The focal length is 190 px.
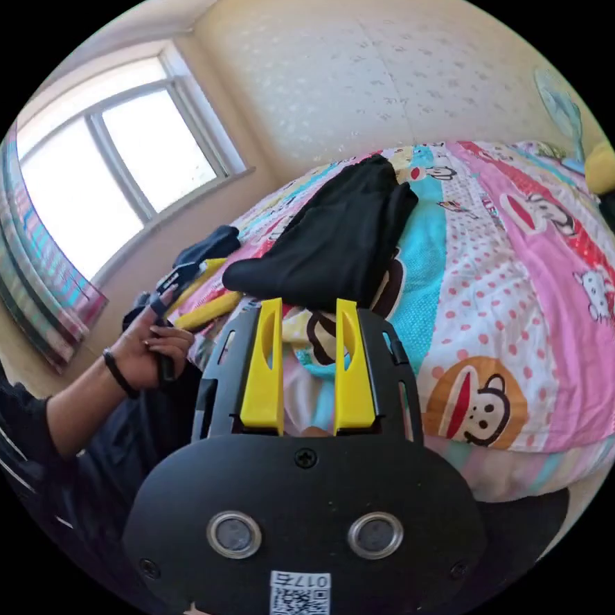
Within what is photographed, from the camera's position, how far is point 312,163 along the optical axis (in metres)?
1.356

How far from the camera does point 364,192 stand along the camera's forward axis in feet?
1.251

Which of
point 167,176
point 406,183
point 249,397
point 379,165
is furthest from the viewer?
point 167,176

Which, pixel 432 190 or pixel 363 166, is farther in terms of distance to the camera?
pixel 363 166

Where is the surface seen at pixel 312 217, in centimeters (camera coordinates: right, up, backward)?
(1.0, 19.1, -39.0)

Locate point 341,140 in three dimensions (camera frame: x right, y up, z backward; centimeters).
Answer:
(25.7, 123.4, -111.2)

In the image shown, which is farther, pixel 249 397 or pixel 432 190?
pixel 432 190

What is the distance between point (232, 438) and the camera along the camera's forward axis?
0.156 feet

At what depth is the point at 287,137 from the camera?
4.086 ft

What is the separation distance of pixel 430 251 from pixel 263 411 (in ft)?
0.777

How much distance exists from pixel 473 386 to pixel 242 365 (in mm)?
126

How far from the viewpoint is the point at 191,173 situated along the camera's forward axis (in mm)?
1165

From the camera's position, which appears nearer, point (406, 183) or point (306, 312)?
point (306, 312)

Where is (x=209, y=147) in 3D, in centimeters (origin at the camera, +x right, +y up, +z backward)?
(-83.2, 137.1, -119.7)

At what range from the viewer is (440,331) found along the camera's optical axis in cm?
12.5

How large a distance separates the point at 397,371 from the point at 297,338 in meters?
0.122

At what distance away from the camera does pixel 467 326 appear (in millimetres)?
113

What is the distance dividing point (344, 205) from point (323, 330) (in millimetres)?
313

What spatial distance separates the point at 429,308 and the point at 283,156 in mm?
1844

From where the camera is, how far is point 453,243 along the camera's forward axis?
0.193 m

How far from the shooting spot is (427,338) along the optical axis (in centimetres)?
12.6

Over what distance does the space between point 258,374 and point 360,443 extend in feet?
0.150

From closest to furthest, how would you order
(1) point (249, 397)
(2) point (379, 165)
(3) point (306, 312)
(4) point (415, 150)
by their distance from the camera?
1. (1) point (249, 397)
2. (3) point (306, 312)
3. (2) point (379, 165)
4. (4) point (415, 150)
